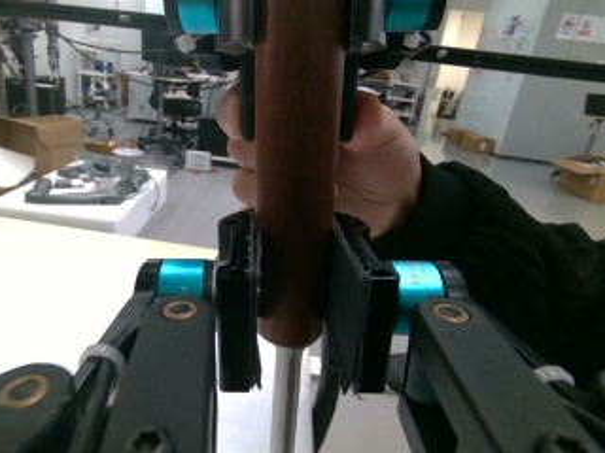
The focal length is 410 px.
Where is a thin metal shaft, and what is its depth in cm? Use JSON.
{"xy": [290, 355], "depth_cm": 10.7}
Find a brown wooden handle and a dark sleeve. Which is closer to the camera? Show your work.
Brown wooden handle: at (301, 27), depth ≈ 8.1 cm
Dark sleeve: at (560, 284), depth ≈ 25.8 cm
Depths: 8.1 < 25.8
Closer to the camera: brown wooden handle
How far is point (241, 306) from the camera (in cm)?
7.9
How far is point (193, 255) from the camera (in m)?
0.625
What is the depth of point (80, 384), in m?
0.059
